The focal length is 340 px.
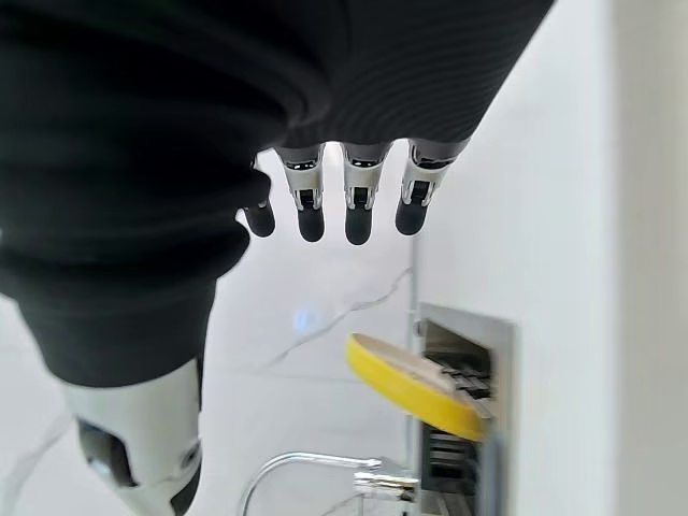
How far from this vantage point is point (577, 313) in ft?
0.570

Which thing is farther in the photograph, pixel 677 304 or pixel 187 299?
pixel 677 304

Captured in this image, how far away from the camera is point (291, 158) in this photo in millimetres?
129

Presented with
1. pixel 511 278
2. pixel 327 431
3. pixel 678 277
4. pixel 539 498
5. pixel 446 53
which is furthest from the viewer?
pixel 327 431

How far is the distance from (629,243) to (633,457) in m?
0.091

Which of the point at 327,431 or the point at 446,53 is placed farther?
the point at 327,431

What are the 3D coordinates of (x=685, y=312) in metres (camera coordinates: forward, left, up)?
(0.139, -0.148, -0.015)

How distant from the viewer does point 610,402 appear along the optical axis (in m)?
0.147

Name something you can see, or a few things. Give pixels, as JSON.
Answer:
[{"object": "plate", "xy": [414, 387]}]

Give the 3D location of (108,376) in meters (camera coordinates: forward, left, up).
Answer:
(0.064, 0.041, -0.019)

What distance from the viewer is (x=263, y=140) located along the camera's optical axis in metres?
0.061

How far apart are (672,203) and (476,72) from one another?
0.139 metres

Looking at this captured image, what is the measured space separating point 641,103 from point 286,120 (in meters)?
0.170

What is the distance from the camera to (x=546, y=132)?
0.736ft

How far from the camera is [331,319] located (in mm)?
703

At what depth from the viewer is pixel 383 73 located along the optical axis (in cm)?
6.4

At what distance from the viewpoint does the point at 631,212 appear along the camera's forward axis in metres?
0.146

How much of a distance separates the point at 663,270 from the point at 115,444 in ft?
0.659
